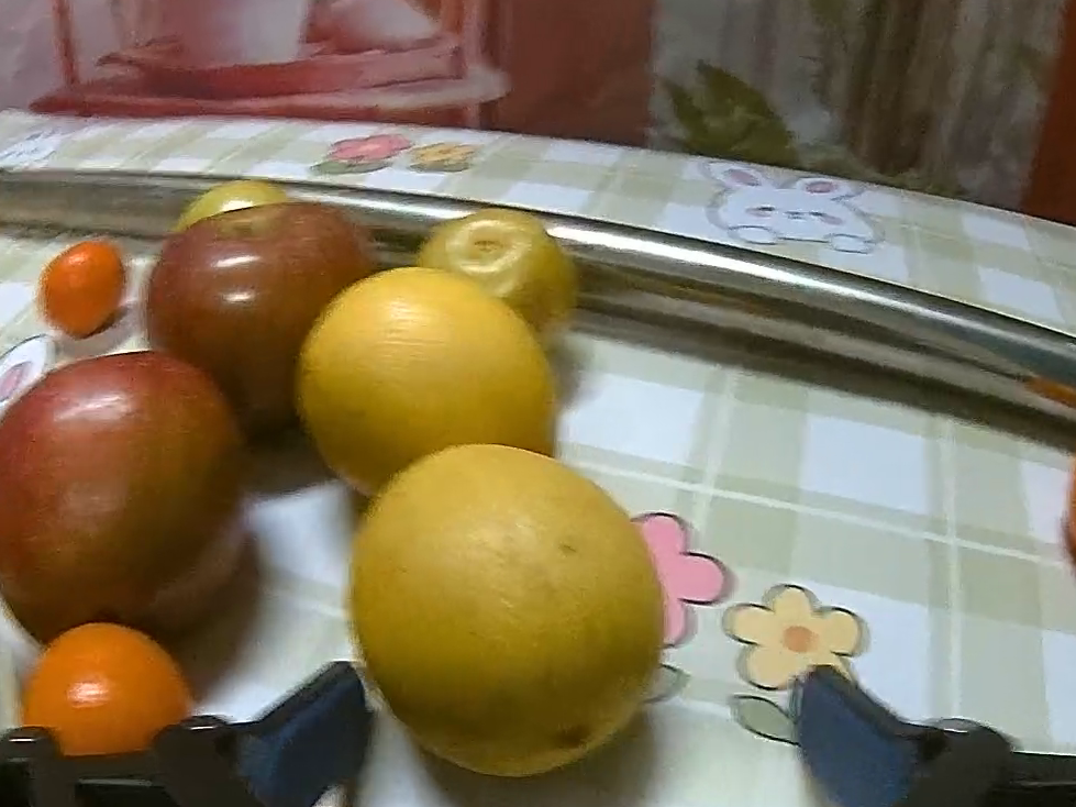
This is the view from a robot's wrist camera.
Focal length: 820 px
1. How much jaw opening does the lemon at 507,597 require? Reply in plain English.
I'd say 45 mm.
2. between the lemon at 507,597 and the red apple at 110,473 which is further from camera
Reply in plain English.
The red apple is the more distant one.
